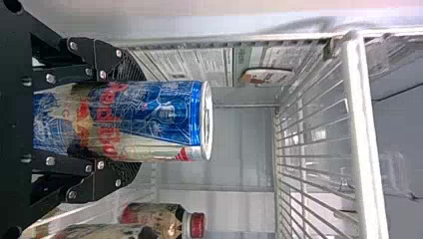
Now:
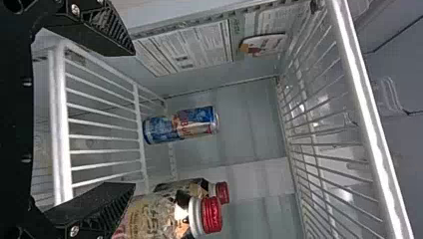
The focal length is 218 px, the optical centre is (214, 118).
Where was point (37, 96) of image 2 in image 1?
hidden
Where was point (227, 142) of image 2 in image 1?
[214, 166]
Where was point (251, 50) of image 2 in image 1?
[254, 80]
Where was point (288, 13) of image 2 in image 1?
[299, 53]
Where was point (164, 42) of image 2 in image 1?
[160, 58]
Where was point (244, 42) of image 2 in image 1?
[248, 72]
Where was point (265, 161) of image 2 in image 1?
[250, 193]
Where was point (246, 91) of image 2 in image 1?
[243, 115]
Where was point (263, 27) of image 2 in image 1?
[270, 61]
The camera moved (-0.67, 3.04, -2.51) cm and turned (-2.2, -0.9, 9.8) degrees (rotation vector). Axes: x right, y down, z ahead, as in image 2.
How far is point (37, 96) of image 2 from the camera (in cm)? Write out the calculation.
Match in image 1: hidden, so can't triangulate
Depth by eye ≈ 39.0 cm
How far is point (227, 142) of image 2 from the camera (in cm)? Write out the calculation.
Match in image 1: (214, 166)
Lens distortion: small
Without the rotation = (214, 166) rotated by (2.2, 0.9, -9.8) degrees = (225, 156)
Parallax in y = 156 - 142 = 14 px
Pixels from centre = 156 - 118 = 38 px
Depth = (focal length · move down - pixels from centre · move ahead) / parallax = (218 · 3.04 - 38 · (-2.51)) / 14 = (662.72 - (-95.38)) / 14 = 758.1 / 14 = 54.1 cm
